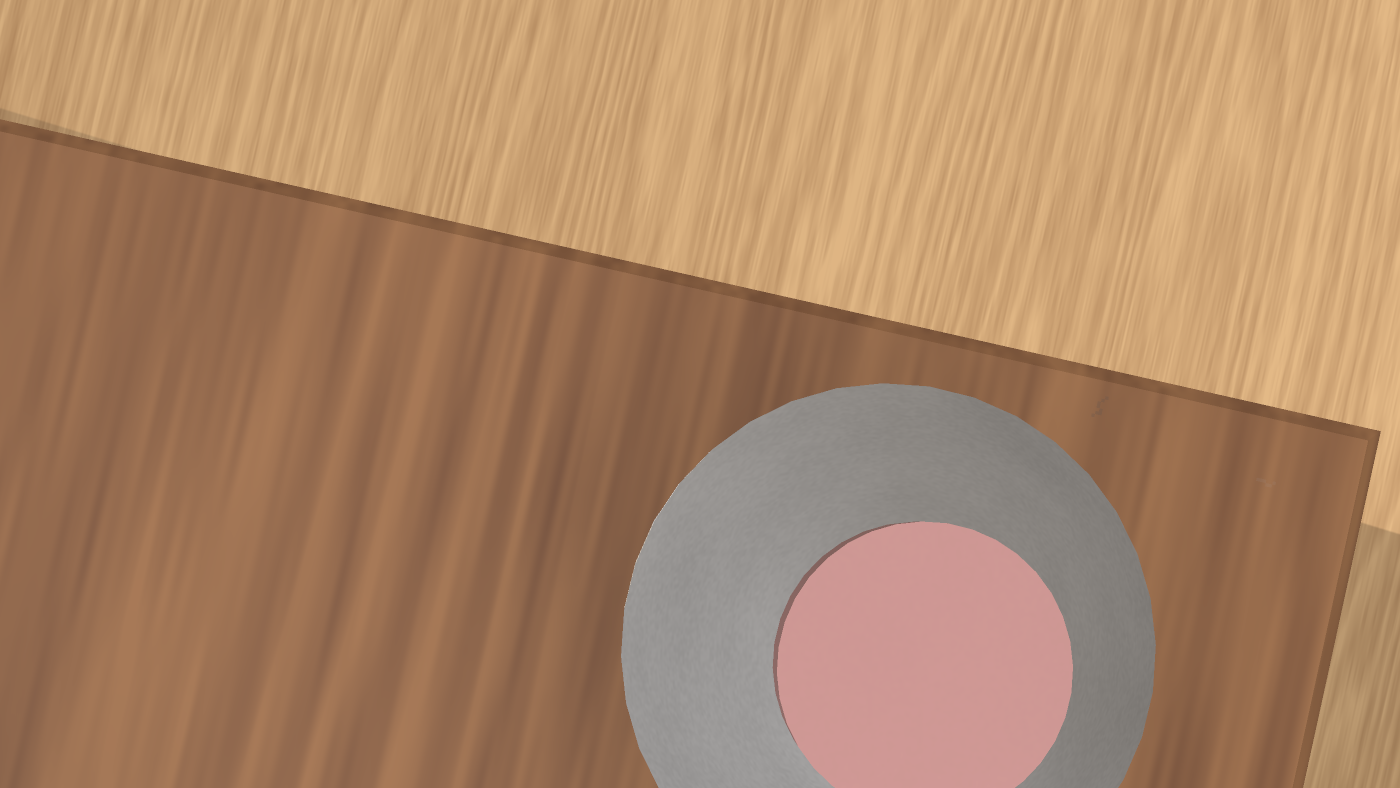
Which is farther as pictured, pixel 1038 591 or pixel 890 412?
pixel 890 412

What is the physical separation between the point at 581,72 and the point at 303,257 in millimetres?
787

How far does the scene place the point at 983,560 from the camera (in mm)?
362

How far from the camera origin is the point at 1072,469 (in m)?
0.416

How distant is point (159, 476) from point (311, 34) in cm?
79.7

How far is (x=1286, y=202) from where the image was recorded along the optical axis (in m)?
1.330

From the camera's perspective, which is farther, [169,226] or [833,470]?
[169,226]

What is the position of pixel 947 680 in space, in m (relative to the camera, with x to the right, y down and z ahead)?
(0.025, 0.029, 0.361)

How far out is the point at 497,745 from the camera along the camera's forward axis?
0.546m

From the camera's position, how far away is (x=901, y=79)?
1.330 meters

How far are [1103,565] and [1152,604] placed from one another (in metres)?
0.143

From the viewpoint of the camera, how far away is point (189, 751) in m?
0.545

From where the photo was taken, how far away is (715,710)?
397 mm

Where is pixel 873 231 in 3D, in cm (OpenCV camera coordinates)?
(6.5, -6.0, 132.7)

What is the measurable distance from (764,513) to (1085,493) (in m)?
0.040

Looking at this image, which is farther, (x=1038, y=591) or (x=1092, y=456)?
(x=1092, y=456)

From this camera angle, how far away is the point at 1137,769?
1.794 feet

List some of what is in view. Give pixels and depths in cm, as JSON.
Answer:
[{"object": "bottle", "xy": [888, 606], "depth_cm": 36.1}]
